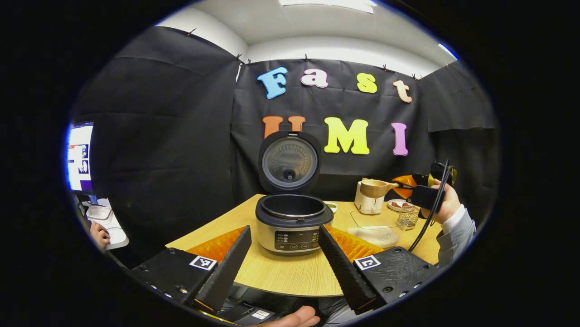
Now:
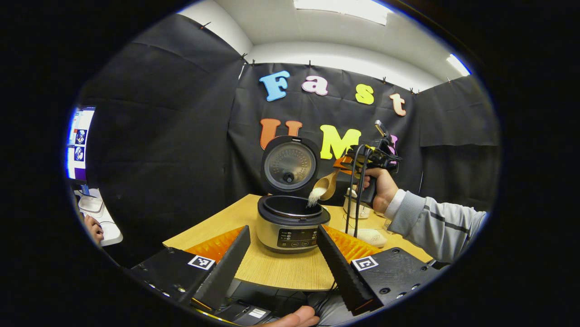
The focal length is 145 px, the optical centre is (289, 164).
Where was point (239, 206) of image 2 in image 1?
[244, 207]
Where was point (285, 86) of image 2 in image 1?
[284, 82]
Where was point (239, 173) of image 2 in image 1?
[246, 174]
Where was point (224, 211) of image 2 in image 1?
[230, 212]
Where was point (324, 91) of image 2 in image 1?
[325, 84]
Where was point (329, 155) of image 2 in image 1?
[336, 148]
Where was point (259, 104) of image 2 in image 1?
[260, 102]
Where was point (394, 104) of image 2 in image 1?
[399, 91]
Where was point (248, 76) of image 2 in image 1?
[245, 76]
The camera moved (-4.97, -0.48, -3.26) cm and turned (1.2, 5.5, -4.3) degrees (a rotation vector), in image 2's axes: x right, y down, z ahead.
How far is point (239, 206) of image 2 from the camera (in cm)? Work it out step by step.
Same point in image 1: (244, 207)
Lens distortion: too large to triangulate
Estimated depth ~ 70.9 cm
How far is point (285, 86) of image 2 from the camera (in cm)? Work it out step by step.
Same point in image 1: (284, 82)
Lens distortion: too large to triangulate
Estimated depth ~ 106.5 cm
